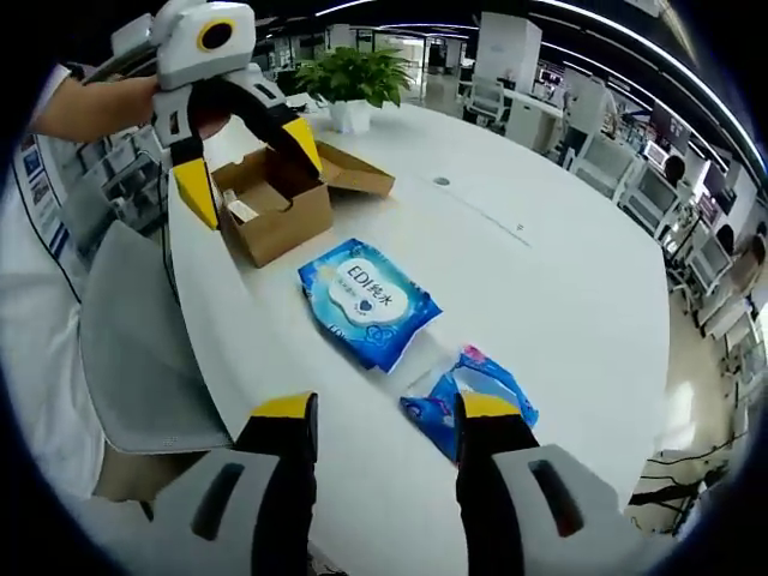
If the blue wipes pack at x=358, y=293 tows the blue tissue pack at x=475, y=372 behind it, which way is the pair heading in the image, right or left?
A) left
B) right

A

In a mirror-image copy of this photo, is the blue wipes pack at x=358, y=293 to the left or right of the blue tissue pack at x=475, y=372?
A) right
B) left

A

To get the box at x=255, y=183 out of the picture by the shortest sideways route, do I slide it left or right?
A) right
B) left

B

